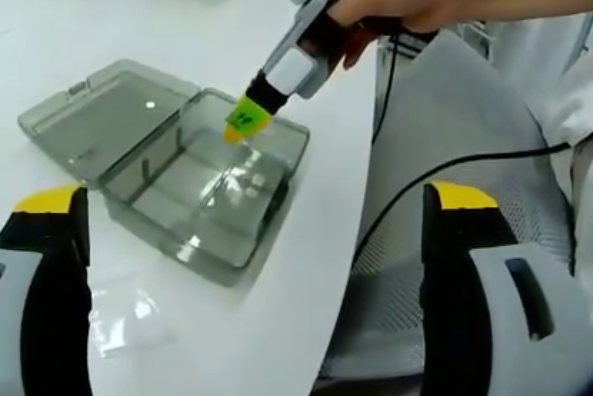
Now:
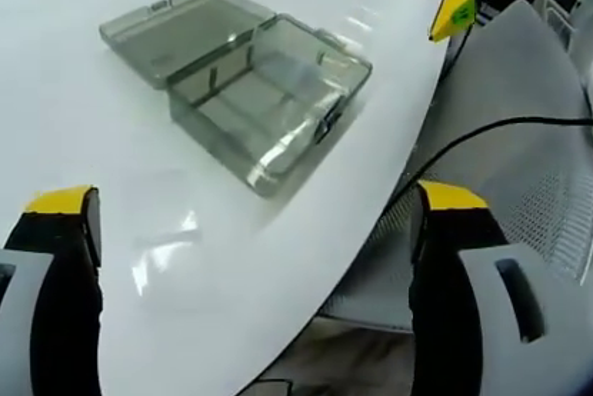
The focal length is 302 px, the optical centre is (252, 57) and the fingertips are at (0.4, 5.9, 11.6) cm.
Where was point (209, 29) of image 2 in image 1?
[132, 113]
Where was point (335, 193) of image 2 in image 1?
[298, 266]
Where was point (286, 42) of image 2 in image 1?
[215, 117]
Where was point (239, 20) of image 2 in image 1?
[162, 99]
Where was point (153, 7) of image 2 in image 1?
[71, 91]
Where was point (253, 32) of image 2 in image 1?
[180, 112]
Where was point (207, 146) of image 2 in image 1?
[155, 243]
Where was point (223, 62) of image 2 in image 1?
[154, 149]
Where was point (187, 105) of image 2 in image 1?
[123, 203]
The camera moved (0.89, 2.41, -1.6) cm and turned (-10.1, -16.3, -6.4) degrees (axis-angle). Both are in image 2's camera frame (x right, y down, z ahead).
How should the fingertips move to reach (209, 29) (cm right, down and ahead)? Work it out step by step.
Same point in image 1: (132, 113)
Lens distortion: too large to triangulate
Depth by eye ≈ 31.8 cm
Right of the camera = (x - centre x) × depth / focal length = (209 - 252) × 31.8 / 302 = -4.5 cm
Down from the camera = (y - centre y) × depth / focal length = (29 - 57) × 31.8 / 302 = -2.9 cm
From the fingertips = (right, down, depth) - fingertips = (-4.5, -2.9, 31.8) - (0.4, 5.9, 11.6) = (-4.9, -8.8, 20.2) cm
Between the fingers? no
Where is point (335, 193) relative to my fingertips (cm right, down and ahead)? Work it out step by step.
Same point in image 1: (298, 266)
Lens distortion: too large to triangulate
Depth by eye ≈ 21.9 cm
Right of the camera ≈ 6.7 cm
Down from the camera ≈ 11.0 cm
From the fingertips = (right, down, depth) - fingertips = (6.7, 11.0, 21.9) - (0.4, 5.9, 11.6) = (6.3, 5.1, 10.3) cm
Between the fingers? no
